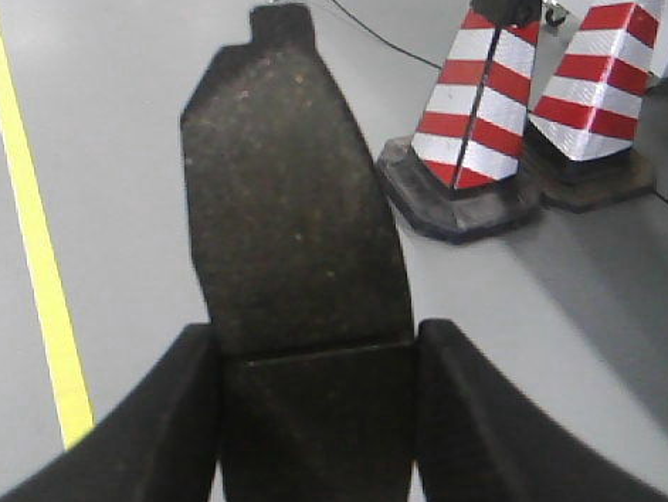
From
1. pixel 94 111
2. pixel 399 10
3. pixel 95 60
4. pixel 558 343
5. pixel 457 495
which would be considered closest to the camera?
pixel 457 495

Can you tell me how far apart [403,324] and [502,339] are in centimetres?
143.0

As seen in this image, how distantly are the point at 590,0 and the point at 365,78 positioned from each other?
82.9 cm

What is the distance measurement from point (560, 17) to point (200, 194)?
2621 mm

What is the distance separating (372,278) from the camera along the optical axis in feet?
0.407

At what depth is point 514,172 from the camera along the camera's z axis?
5.626ft

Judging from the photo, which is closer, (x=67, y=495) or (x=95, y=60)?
(x=67, y=495)

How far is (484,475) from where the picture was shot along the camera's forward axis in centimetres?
8.9

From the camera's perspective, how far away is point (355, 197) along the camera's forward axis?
0.122 m

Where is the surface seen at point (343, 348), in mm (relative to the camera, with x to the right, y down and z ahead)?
(2, 17, 127)

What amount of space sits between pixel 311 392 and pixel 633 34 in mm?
1716

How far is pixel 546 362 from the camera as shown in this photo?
4.831 feet

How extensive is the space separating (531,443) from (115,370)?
52.98 inches

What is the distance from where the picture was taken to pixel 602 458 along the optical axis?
0.090m

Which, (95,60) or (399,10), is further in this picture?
(399,10)

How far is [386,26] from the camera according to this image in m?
2.407

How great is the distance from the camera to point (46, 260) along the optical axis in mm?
1517

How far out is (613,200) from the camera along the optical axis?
1.837 m

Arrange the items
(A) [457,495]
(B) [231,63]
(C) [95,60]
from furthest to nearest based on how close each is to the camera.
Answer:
(C) [95,60] > (B) [231,63] > (A) [457,495]

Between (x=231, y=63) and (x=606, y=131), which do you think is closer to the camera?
(x=231, y=63)

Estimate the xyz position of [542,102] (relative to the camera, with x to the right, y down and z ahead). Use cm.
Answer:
(55.3, -39.4, 185.0)

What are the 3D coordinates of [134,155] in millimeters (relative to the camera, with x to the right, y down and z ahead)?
(-517, -247, 1785)
